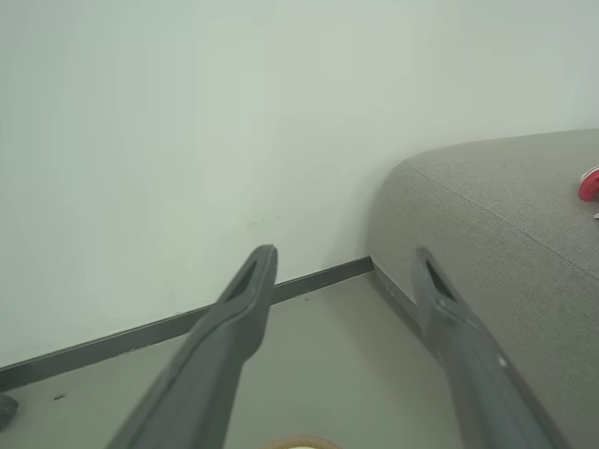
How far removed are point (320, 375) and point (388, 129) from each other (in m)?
0.487

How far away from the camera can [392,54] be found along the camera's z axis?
57.7cm

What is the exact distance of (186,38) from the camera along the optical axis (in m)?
0.452

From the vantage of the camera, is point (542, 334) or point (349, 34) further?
point (349, 34)

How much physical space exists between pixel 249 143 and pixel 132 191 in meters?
0.186

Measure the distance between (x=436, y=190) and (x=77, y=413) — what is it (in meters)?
0.676

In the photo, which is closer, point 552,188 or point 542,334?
point 542,334

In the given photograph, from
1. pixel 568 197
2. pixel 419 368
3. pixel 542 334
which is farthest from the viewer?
pixel 419 368

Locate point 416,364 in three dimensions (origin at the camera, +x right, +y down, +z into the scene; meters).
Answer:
(0.225, 0.270, 0.606)

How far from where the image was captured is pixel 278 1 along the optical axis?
47.1 cm

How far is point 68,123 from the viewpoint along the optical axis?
44.5 centimetres

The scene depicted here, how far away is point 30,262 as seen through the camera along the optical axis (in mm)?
503

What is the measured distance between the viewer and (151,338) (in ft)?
2.136

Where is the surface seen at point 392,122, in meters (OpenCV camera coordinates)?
(0.181, -0.199, 0.646)

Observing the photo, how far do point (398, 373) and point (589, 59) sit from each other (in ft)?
3.062

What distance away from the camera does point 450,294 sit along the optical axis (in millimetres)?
100

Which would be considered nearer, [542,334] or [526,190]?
[542,334]

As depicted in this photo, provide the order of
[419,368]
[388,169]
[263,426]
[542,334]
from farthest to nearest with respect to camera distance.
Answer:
[388,169], [419,368], [263,426], [542,334]

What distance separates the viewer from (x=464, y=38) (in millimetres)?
616

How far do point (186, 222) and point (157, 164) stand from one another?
0.347 ft

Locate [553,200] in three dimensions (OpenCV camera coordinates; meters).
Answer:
(0.355, -0.035, 0.428)

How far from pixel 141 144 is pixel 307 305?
1.473 feet

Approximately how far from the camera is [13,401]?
1.722ft
